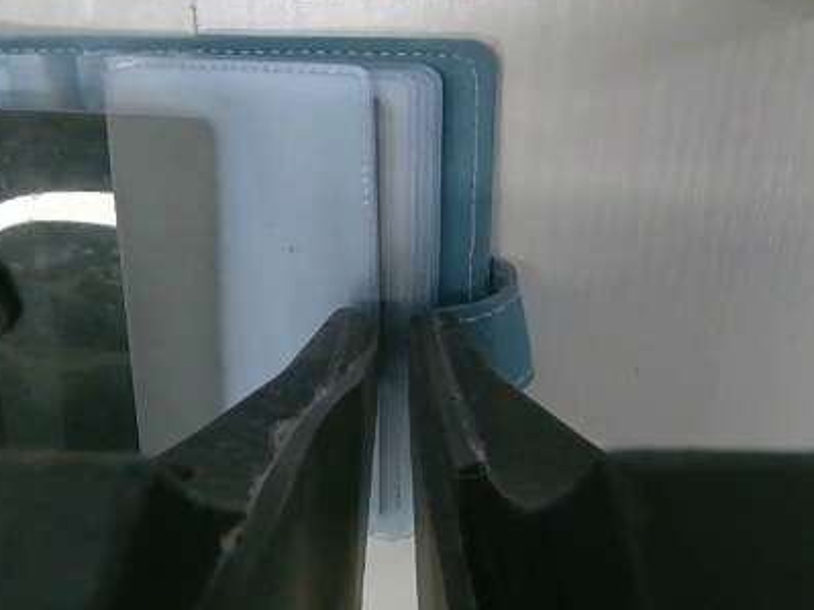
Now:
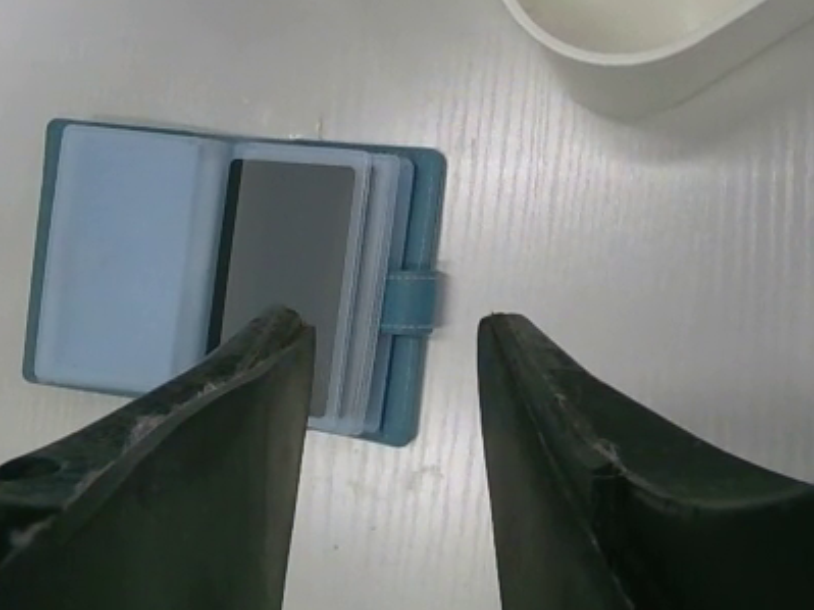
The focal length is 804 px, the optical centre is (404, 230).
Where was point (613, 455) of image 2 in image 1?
on the gripper
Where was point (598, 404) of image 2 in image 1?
on the gripper
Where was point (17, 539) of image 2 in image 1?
on the gripper
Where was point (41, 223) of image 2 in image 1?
out of view
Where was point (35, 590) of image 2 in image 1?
on the gripper
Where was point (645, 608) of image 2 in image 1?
on the gripper
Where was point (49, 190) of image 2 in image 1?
out of view
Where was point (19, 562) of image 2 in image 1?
on the gripper
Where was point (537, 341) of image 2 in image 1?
on the gripper
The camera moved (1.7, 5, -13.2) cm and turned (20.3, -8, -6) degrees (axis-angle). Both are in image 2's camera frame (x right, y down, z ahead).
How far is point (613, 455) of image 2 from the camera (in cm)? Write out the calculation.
Same point in image 1: it moves with the camera, so can't triangulate
Depth by eye ≈ 7.9 cm
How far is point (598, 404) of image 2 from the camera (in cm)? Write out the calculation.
Same point in image 1: it moves with the camera, so can't triangulate
Depth by eye ≈ 9.5 cm
